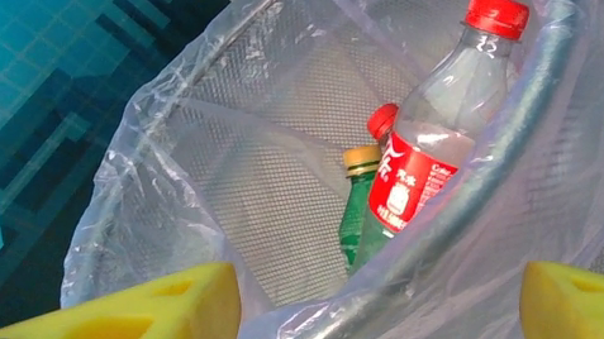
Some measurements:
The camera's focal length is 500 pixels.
- In gripper-forward terms, how far away is the green bottle @ (362,158) from the tips?
A. 243 millimeters B. 166 millimeters
- A. 243 millimeters
- Quick one: lateral offset from the jaws to the green bottle @ (362,158)? A rough figure will do.
- Left: 9 millimeters.
- Is the bin @ (222,167) located at the right of the gripper, in this picture?
A. No B. Yes
- A. No
- Would a 160 millimeters advance of the TCP along its approach vector fall short of the bin @ (222,167)?
A. Yes B. No
- A. Yes
